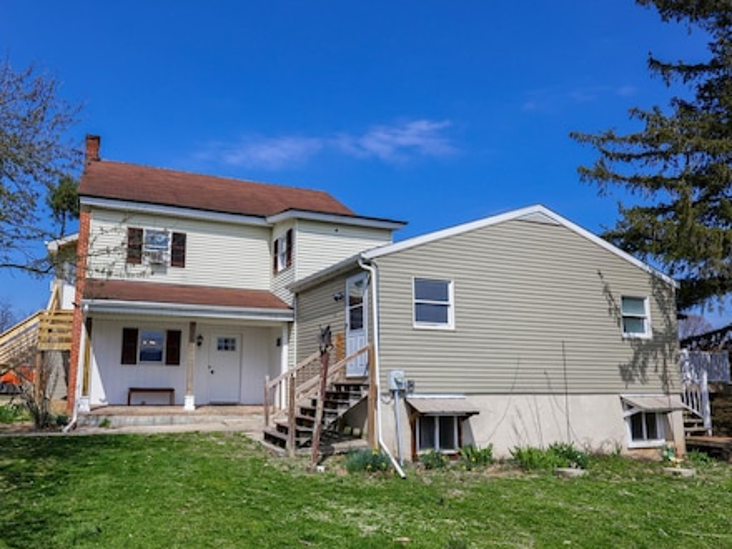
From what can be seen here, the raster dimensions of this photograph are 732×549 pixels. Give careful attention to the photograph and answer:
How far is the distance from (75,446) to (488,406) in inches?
337

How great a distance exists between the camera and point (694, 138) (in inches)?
671

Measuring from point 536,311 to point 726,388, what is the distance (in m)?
8.84

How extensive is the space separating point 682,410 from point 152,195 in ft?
52.4

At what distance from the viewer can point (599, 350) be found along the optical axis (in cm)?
1406

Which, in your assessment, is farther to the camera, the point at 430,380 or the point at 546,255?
the point at 546,255

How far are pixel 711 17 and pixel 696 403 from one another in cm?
1208

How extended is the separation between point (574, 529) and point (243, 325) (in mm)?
11726

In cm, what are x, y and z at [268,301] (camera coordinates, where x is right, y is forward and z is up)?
(-293, 1610, -83)

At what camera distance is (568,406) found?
13.3m

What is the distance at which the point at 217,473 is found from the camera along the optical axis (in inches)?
333

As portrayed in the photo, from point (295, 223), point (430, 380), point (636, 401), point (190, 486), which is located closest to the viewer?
point (190, 486)

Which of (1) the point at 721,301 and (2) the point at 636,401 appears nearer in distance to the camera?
(2) the point at 636,401

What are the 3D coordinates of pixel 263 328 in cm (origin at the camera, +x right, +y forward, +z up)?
(-328, 1711, -173)

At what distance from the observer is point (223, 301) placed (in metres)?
15.2

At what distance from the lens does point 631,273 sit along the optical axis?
1502cm

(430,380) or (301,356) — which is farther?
(301,356)

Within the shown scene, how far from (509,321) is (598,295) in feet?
9.46

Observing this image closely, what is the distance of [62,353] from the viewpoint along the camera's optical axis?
721 inches

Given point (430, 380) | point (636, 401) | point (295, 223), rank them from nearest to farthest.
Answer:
point (430, 380), point (636, 401), point (295, 223)

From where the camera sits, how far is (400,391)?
1117 centimetres

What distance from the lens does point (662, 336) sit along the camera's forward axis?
49.9 feet

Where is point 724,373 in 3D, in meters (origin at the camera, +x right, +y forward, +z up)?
(9.88, 16.41, -2.81)
